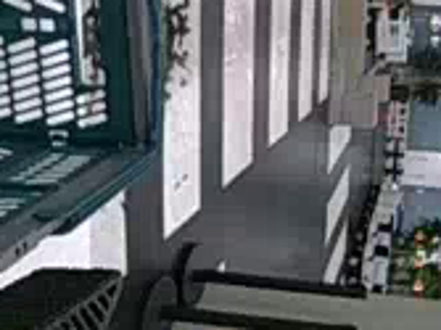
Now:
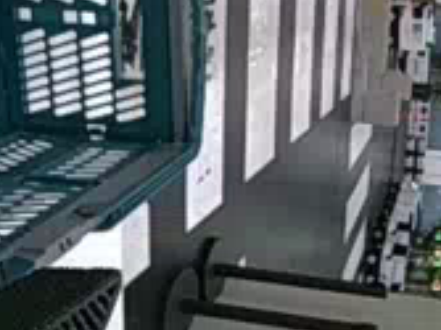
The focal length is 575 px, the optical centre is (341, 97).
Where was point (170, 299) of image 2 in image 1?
[147, 309]
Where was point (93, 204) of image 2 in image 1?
[52, 209]
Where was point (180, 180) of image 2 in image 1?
[153, 186]
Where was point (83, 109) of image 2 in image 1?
[43, 116]
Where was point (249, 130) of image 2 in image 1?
[226, 135]
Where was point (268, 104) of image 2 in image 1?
[244, 108]
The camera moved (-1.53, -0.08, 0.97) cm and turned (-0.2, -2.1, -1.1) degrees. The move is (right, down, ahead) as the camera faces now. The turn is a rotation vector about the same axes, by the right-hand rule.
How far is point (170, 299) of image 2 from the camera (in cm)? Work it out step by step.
Same point in image 1: (147, 309)
Lens distortion: small
With the camera's turn undone = (147, 309) rotated by (0.2, 2.1, 1.1) degrees = (166, 301)
Shift in x = 166 - 170 = -4 px, too small to triangulate
Depth ≈ 238.4 cm
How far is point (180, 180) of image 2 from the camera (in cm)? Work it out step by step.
Same point in image 1: (153, 186)
Lens distortion: small
With the camera's turn undone = (153, 186) rotated by (0.2, 2.1, 1.1) degrees = (175, 180)
Shift in x = 175 - 180 = -5 px, too small to triangulate
Depth ≈ 246.0 cm
